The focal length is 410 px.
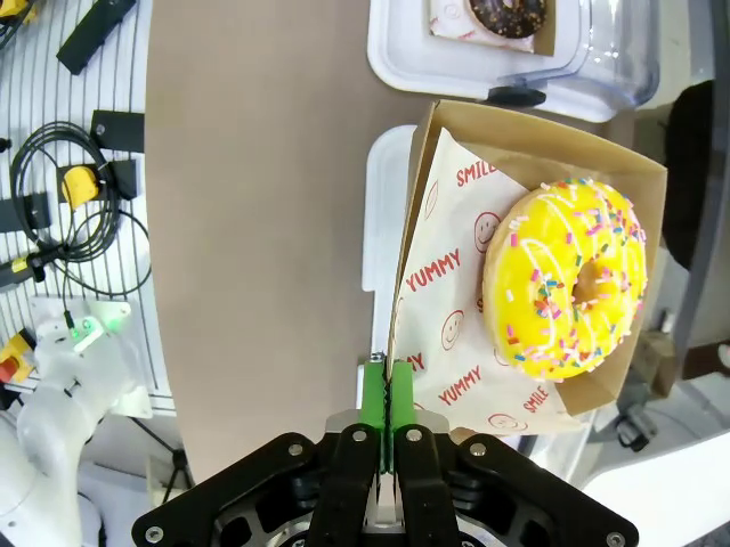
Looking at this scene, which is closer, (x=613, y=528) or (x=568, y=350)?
(x=613, y=528)

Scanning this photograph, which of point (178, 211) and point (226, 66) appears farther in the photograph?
point (178, 211)

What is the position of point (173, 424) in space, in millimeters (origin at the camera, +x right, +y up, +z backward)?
(-849, -626, -1615)

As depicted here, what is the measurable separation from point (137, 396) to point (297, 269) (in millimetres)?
462

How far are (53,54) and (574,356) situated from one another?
0.786m

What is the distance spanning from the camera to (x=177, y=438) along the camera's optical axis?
5.390 ft

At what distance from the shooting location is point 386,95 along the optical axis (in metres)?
0.405

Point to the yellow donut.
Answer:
[570, 294]

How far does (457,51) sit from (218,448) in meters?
0.604

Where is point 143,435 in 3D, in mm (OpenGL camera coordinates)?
(-1041, -714, -1640)

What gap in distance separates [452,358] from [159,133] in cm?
40.0

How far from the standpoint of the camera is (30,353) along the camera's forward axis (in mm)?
591

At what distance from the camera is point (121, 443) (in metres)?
1.659

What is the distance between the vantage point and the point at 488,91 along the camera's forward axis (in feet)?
1.256

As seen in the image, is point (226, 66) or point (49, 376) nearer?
point (226, 66)

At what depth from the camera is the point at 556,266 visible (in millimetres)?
148

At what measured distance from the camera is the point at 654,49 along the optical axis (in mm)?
259

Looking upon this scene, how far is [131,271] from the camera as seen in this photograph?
0.596 meters
